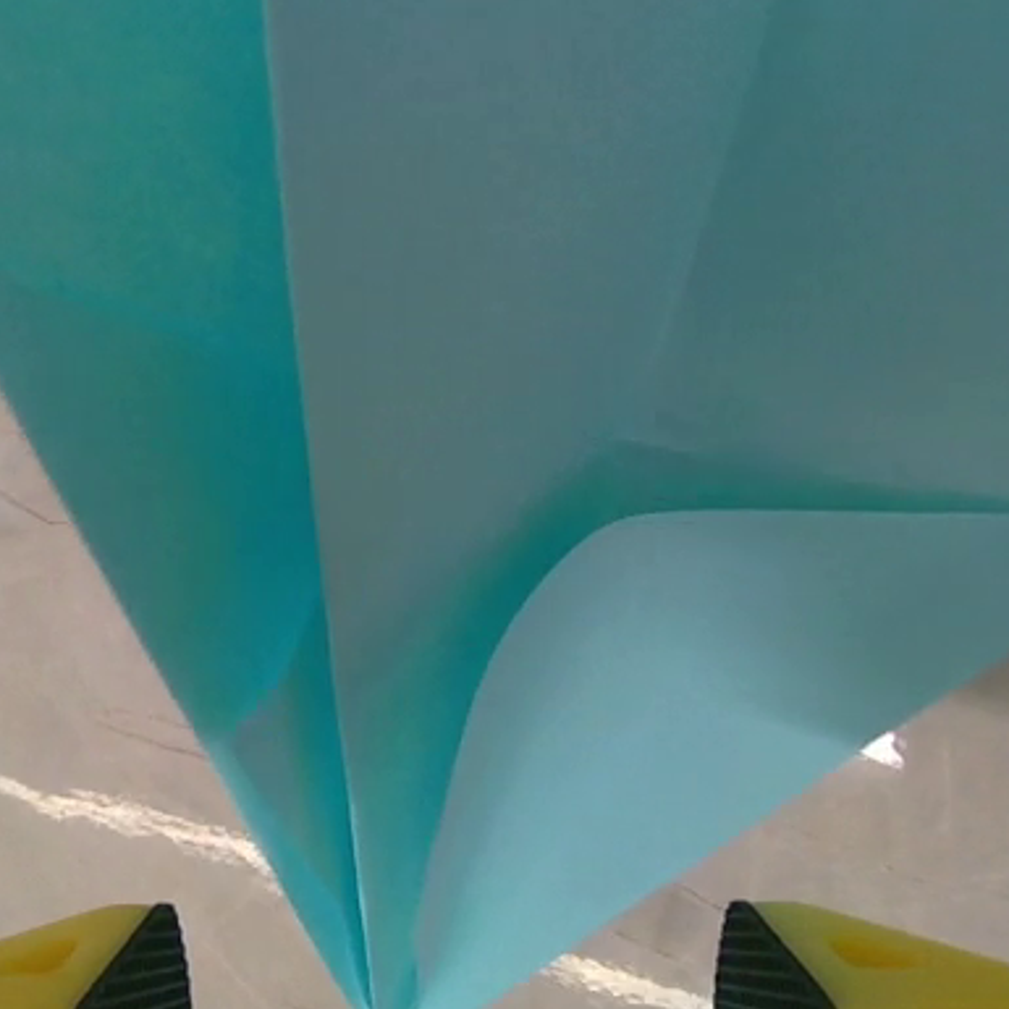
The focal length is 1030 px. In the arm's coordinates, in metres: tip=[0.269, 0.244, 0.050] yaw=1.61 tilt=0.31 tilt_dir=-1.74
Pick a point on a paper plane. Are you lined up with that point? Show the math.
Paper plane: pixel (656, 328)
Where the gripper would land: (516, 795)
Gap right in the image ~ 0.011 m
Gap up in the image ~ 0.051 m
Image right, in the arm's axes = (cos(yaw), sin(yaw)) = (cos(1.61), sin(1.61)) = (-0.039, 0.999)
Image up, in the arm's axes = (-sin(yaw), cos(yaw)) = (-0.999, -0.039)
Move = gap right * image right + gap up * image up = 0.011 * (-0.039, 0.999) + 0.051 * (-0.999, -0.039) = (-0.051, 0.009) m
Goal = tip + move = (0.269, 0.244) + (-0.051, 0.009) = (0.218, 0.253) m
Length of the move = sqrt((-0.051)**2 + 0.009**2) = 0.052 m
Lined up (within 0.02 m)? 0.052 >= 0.02, so no
